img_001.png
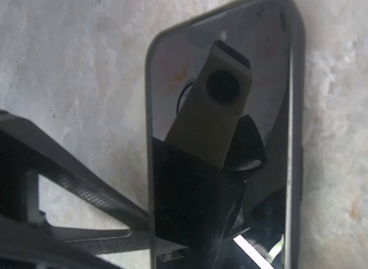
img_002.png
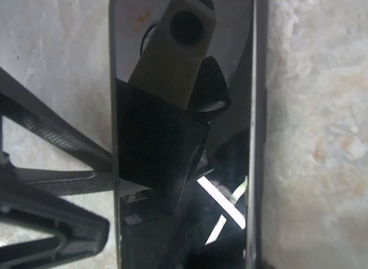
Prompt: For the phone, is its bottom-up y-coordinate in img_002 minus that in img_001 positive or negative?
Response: positive

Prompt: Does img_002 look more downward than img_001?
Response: yes

